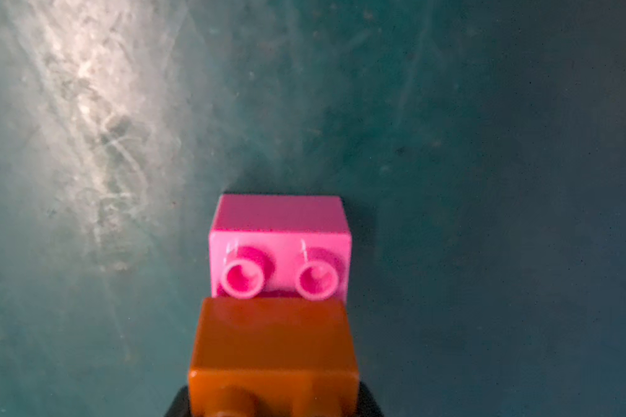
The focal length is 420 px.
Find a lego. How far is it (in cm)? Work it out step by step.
Location: (278, 239)
Endpoints: (209, 245), (350, 249)
Apparent span = sqrt((350 - 209)^2 + (249 - 245)^2) = 141 px
Physical span: about 3.2 cm
Depth = focal length * physical span / apparent span = 420 * 3.2 / 141 = 9.5 cm
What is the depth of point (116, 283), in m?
0.121
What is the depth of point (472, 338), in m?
0.125
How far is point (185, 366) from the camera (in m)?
0.131
